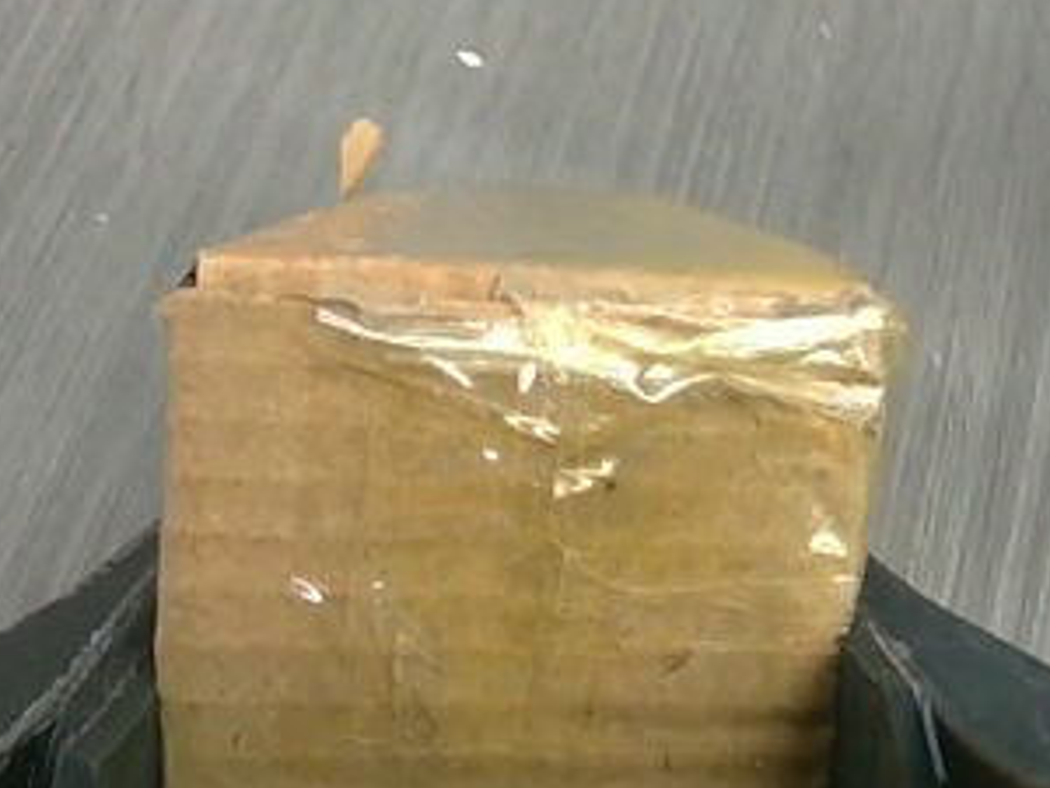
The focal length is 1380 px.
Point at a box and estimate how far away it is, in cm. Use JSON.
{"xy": [519, 453], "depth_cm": 9.5}
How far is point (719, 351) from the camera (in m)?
0.10
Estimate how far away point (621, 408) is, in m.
0.10
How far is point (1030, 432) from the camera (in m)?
0.33
